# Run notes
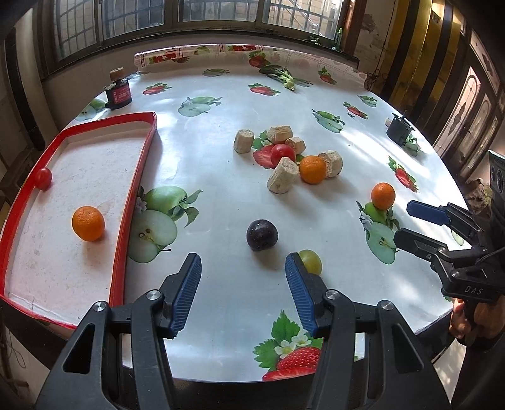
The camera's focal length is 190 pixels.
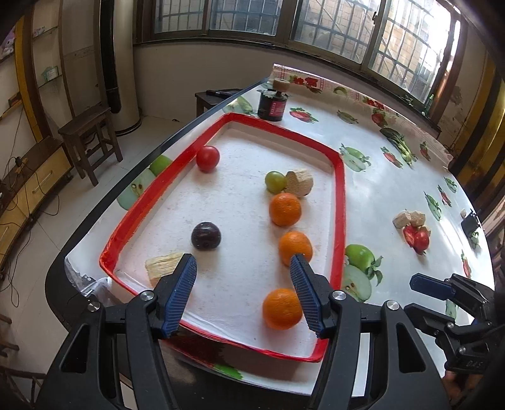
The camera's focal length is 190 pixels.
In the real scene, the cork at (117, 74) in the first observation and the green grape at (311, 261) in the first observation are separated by 47 centimetres, point to point.
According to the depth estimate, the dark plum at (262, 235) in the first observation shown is 16 centimetres from the camera.
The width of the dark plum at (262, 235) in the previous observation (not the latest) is 3 centimetres.
